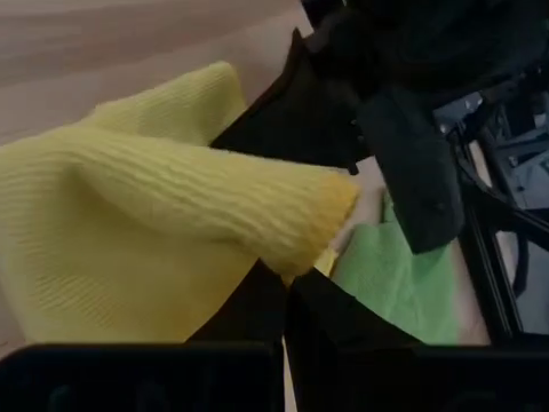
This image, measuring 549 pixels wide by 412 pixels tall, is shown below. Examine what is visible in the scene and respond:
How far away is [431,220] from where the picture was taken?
163mm

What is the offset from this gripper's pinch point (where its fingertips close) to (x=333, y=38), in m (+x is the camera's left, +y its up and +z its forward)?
(-0.022, 0.089, 0.044)

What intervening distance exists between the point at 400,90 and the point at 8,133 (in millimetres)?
157

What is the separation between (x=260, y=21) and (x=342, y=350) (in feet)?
0.846

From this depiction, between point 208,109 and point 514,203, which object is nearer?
point 208,109

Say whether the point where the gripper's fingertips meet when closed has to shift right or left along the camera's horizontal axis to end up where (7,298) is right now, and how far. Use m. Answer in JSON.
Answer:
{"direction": "left", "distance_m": 0.106}

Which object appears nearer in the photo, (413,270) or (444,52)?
(444,52)

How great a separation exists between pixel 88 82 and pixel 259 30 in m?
0.137

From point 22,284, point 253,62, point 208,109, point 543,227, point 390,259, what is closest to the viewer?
point 22,284

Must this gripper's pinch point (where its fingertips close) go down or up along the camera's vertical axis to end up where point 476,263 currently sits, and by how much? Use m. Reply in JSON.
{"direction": "down", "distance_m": 0.053}

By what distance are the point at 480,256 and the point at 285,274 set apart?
1.543ft

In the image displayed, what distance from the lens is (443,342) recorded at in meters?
0.350

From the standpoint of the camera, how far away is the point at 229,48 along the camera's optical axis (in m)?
0.238

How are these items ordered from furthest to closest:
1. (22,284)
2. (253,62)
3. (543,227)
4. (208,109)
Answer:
(543,227), (253,62), (208,109), (22,284)

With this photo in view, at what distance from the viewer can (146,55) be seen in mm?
194

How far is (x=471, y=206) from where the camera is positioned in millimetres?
462

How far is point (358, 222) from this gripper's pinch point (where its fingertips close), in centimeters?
22.1

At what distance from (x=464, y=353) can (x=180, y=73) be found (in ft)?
0.676

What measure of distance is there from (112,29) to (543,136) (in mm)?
2489

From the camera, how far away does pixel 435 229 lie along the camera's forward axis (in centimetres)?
16.6

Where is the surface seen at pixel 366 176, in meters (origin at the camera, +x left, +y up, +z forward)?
(-0.082, 0.026, 0.342)

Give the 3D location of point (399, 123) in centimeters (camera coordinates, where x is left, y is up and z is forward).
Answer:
(-4.8, 3.2, 14.6)

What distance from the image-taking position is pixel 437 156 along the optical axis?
15.1 cm

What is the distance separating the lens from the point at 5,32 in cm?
14.6

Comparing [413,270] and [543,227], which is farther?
[543,227]

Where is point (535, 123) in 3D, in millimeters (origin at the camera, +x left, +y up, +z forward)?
(-1505, 479, 2239)

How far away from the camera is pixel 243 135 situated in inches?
7.48
